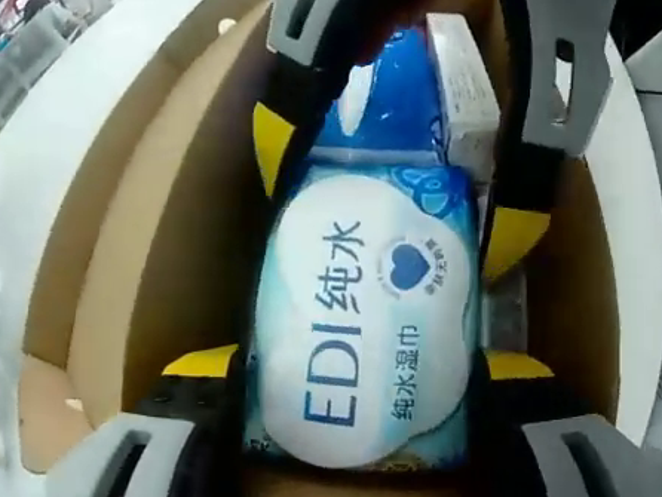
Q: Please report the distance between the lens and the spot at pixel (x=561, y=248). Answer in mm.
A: Around 102 mm.
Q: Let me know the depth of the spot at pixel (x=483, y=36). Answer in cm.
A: Looks like 16.9 cm.
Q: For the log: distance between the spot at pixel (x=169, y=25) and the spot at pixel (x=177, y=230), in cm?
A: It's about 45.7 cm.
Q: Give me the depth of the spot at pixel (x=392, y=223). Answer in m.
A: 0.120 m or so.
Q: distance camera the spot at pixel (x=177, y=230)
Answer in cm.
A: Roughly 10.8 cm.
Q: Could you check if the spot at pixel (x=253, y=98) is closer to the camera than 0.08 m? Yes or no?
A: No.
